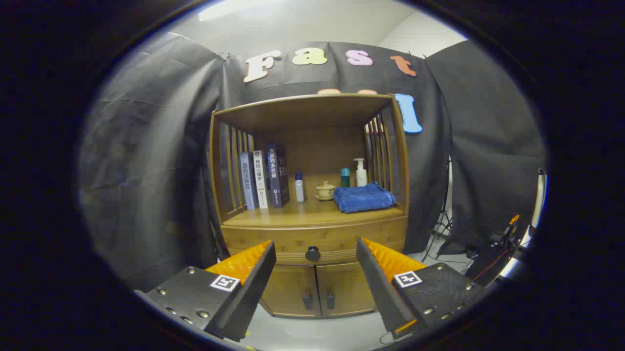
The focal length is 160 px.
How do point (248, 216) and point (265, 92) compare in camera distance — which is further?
point (265, 92)

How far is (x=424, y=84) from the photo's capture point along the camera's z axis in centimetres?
74.7

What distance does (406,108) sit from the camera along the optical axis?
0.78 meters

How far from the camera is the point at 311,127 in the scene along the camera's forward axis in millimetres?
705

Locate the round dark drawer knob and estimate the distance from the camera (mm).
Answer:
(313, 253), 342 mm

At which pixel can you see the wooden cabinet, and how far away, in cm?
(313, 214), 47.0 cm

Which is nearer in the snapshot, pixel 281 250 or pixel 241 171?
pixel 281 250

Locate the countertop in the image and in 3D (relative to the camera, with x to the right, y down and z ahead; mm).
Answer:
(274, 215), at (-132, 121, 480)

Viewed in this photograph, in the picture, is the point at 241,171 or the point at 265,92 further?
the point at 265,92

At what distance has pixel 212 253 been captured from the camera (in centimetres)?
66.6

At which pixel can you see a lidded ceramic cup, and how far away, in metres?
(325, 190), 0.630 metres

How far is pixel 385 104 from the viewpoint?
416mm

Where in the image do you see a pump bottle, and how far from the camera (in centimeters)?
[361,171], 64.8 centimeters

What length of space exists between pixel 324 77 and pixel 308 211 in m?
0.88

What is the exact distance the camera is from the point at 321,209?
1.726 ft

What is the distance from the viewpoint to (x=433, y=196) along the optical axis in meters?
0.85

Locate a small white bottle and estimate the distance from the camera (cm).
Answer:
[299, 187], 64.8 cm

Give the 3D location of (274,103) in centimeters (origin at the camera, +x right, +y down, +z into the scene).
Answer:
(-11.6, -25.0, 38.2)

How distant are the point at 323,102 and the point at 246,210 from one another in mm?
504

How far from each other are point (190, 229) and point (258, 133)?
0.66 m

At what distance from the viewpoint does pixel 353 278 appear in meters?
0.39

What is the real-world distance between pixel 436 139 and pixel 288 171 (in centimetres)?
95.0

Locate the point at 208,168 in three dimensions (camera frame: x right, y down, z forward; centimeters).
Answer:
(-58.9, -8.6, 73.3)
